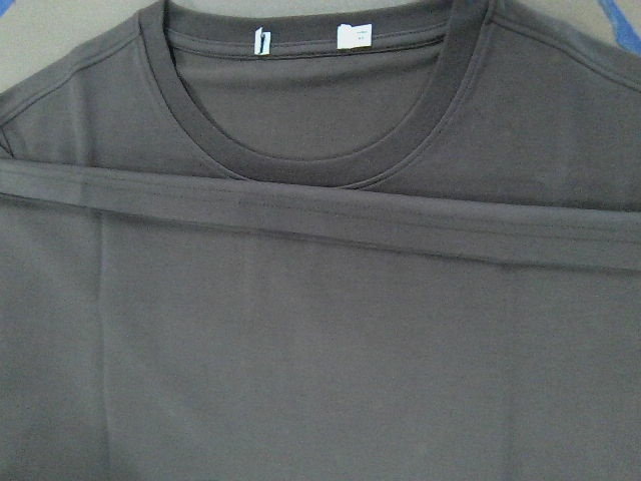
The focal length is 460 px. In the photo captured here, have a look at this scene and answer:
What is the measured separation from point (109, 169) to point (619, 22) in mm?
307

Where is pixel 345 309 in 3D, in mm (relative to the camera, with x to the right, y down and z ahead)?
(14, 43, 286)

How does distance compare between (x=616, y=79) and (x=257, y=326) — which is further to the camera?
(x=257, y=326)

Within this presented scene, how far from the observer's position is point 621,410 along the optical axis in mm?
260

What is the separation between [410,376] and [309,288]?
0.267 feet

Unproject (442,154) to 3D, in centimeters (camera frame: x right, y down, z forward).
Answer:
(6.8, -4.8, 26.1)

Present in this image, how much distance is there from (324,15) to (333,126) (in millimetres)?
62

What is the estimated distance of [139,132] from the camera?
0.973ft

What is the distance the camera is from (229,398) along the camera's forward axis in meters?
0.306

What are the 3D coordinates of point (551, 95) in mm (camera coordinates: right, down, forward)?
(122, -76, 246)

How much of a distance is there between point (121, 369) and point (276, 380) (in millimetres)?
114

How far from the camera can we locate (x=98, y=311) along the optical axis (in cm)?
32.2

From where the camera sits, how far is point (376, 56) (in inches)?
10.28

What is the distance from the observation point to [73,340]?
1.084 ft

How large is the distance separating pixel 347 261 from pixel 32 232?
0.223 meters

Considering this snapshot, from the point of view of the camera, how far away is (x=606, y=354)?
10.17 inches

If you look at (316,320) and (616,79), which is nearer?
(616,79)

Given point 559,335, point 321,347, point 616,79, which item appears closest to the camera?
point 616,79

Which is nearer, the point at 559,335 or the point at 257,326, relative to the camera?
the point at 559,335

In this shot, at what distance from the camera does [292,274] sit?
0.950 ft

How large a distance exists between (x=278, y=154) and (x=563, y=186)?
0.529 feet

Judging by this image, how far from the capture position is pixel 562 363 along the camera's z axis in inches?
10.39

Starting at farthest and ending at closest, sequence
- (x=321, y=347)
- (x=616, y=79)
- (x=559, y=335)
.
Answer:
(x=321, y=347)
(x=559, y=335)
(x=616, y=79)
